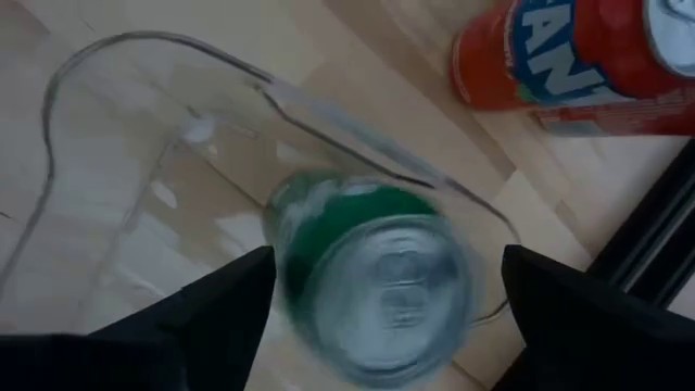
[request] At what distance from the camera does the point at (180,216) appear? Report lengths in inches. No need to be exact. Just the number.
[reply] 8
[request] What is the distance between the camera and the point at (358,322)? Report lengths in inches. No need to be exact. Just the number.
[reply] 4
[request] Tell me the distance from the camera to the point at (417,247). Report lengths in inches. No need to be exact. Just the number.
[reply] 4
